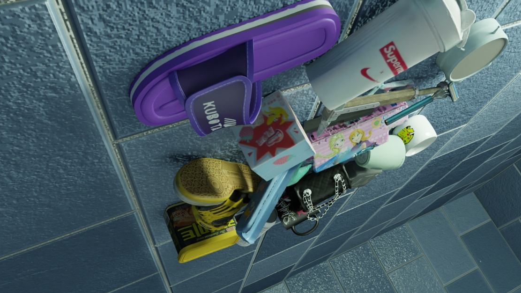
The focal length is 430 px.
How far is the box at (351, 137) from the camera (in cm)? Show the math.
Opposite edges: (315, 151), (407, 117)
Physical size ≈ 19.9 cm
Size in pixels = √((407 − 315)² + (151 − 117)²) = 98 px
Depth = focal length × physical size ÷ size in pixels = 430 × 19.9 ÷ 98 = 87.3 cm
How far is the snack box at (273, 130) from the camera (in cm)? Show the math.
Opposite edges: (263, 97), (300, 162)
Physical size ≈ 11.4 cm
Size in pixels = √((300 − 263)² + (162 − 97)²) = 75 px
Depth = focal length × physical size ÷ size in pixels = 430 × 11.4 ÷ 75 = 65.4 cm
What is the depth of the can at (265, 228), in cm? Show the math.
Opposite edges: (239, 245), (277, 212)
Physical size ≈ 12.9 cm
Size in pixels = √((277 − 239)² + (245 − 212)²) = 50 px
Depth = focal length × physical size ÷ size in pixels = 430 × 12.9 ÷ 50 = 110.9 cm
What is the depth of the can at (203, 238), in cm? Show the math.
Opposite edges: (172, 239), (234, 219)
Physical size ≈ 13.3 cm
Size in pixels = √((234 − 172)² + (239 − 219)²) = 65 px
Depth = focal length × physical size ÷ size in pixels = 430 × 13.3 ÷ 65 = 88.0 cm
